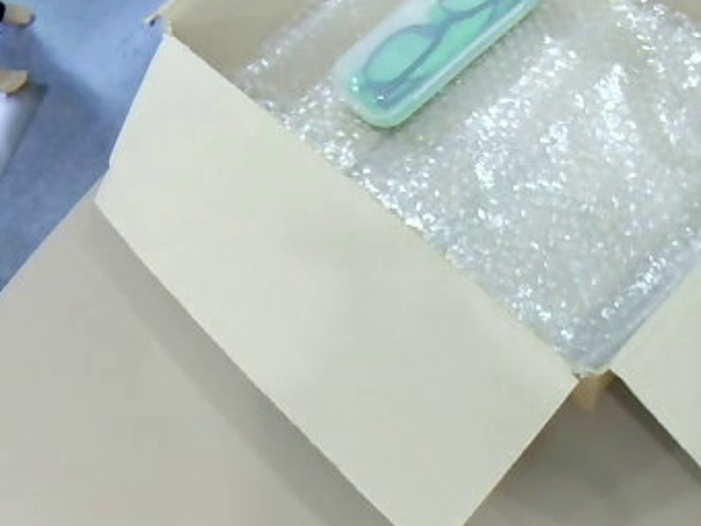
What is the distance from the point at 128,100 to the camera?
181.3 cm

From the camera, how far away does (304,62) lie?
0.54 m

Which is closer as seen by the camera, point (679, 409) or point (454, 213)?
point (679, 409)

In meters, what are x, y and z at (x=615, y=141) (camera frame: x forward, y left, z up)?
(0.452, -0.166, 0.081)

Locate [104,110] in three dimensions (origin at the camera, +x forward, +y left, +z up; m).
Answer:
(1.830, 0.633, 0.398)

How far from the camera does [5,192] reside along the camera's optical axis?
1850mm

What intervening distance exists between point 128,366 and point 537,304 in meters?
0.28

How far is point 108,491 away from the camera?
47.2 centimetres

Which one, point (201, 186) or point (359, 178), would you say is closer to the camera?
point (201, 186)

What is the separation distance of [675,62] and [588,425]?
0.824 feet

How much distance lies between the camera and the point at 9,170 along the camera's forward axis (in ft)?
6.15

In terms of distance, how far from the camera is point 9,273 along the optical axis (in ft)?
5.74

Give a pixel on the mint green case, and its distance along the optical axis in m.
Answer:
(438, 38), 0.485 m

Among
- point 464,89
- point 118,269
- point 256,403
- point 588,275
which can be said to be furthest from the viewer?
point 118,269

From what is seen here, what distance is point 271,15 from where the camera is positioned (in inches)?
21.07

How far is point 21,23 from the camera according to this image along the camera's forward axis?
6.737ft

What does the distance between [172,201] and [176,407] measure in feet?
0.44

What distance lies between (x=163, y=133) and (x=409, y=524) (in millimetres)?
281
